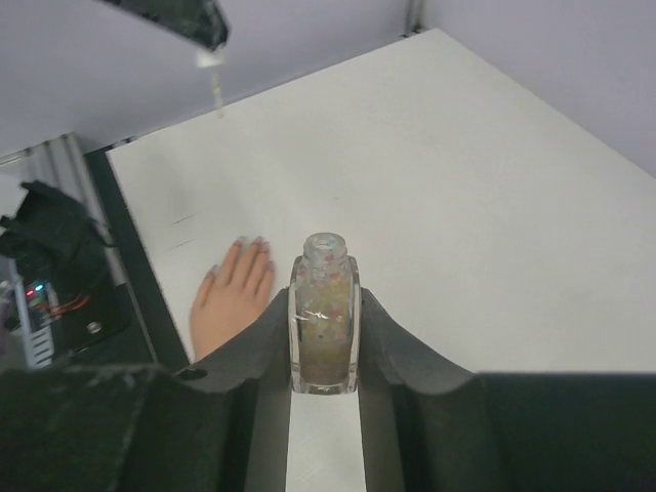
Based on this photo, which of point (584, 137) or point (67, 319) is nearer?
point (67, 319)

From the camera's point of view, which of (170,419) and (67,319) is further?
(67,319)

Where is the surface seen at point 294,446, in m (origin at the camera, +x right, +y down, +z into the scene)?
(-0.035, 0.201, 0.409)

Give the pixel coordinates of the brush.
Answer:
(215, 90)

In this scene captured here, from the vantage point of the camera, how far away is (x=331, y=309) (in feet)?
0.369

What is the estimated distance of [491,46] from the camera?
29.19 inches

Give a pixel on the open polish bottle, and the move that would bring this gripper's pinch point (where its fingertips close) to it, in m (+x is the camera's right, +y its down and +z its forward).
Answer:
[326,327], offset (0.001, 0.004, -0.038)

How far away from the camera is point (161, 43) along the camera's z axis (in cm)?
66.1

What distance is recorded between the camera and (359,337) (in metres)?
0.114

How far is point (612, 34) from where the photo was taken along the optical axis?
560 millimetres

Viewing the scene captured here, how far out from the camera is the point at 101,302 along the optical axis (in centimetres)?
49.2

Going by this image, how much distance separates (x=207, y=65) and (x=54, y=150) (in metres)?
0.612

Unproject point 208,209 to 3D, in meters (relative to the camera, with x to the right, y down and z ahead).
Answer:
(-0.176, -0.061, 0.583)

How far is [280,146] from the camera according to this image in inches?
25.67

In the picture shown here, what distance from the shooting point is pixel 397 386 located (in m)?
0.065

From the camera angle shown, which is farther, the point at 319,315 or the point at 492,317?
the point at 492,317

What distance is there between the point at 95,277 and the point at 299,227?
26.8 centimetres

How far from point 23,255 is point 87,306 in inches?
4.05

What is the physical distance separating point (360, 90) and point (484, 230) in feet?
1.163
